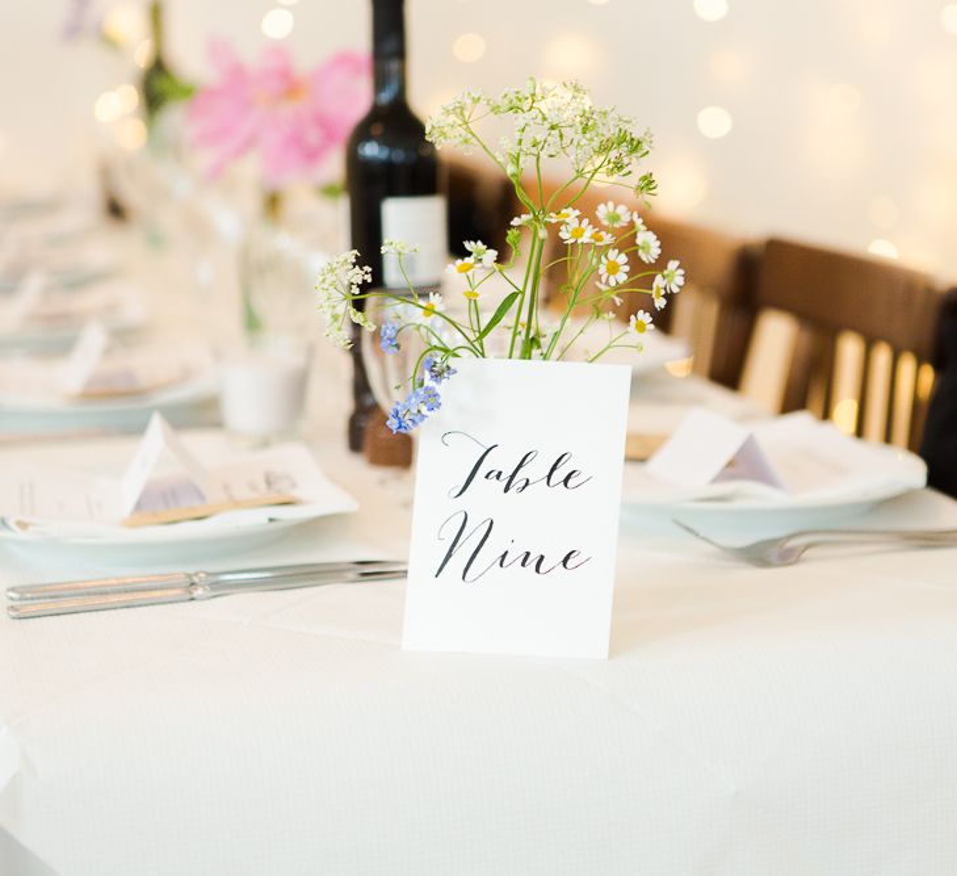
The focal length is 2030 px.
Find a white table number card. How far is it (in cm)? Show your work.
Pixel: (519, 510)
Opposite edges: (492, 652), (545, 363)
Size in the image = √((545 - 492)² + (652 - 363)²) = 294 px
True size ≈ 15.5 cm
Depth = focal length · true size / size in the image = 2030 · 15.5 / 294 = 107.0 cm
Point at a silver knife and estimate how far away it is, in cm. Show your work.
Pixel: (192, 575)
Opposite edges: (7, 595), (401, 564)
Size in the image = √((401 - 7)² + (595 - 564)²) = 395 px
True size ≈ 22.7 cm
Depth = focal length · true size / size in the image = 2030 · 22.7 / 395 = 116.7 cm
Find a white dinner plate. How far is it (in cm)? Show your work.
Pixel: (796, 508)
Opposite edges: (625, 503), (924, 464)
Size in the image = √((924 - 625)² + (503 - 464)²) = 302 px
True size ≈ 18.9 cm
Depth = focal length · true size / size in the image = 2030 · 18.9 / 302 = 127.0 cm
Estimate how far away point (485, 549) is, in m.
1.08
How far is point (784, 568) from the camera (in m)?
1.21
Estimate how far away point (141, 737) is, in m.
1.01
